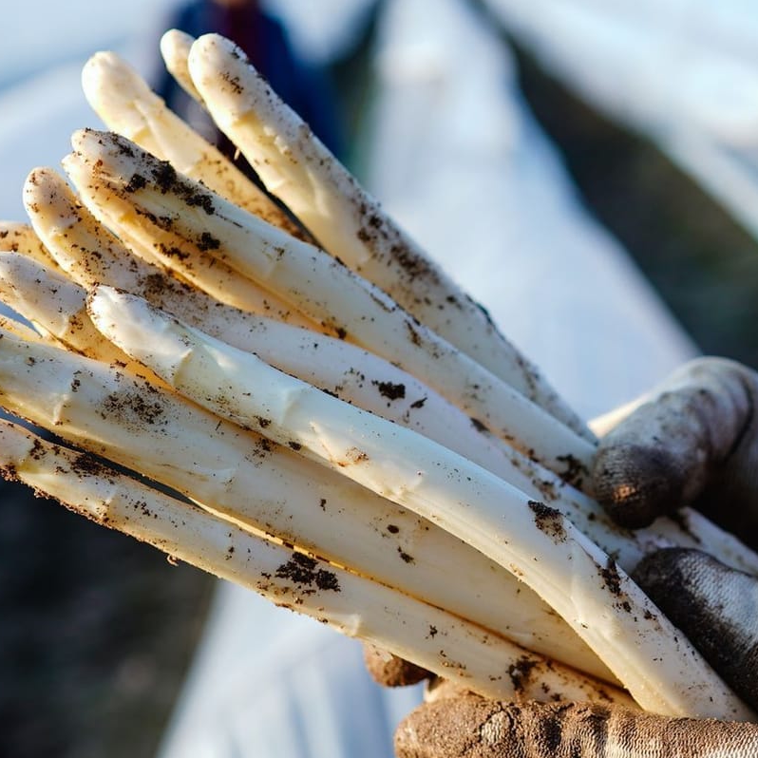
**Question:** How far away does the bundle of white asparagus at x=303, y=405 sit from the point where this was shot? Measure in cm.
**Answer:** The bundle of white asparagus at x=303, y=405 lies at roughly 30.9cm from the camera.

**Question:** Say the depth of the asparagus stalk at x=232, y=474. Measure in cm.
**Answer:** The asparagus stalk at x=232, y=474 lies at roughly 31.7cm from the camera.

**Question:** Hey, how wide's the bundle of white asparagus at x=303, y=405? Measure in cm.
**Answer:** A grasp on the bundle of white asparagus at x=303, y=405 requires a jaw opening of about 10.0cm.

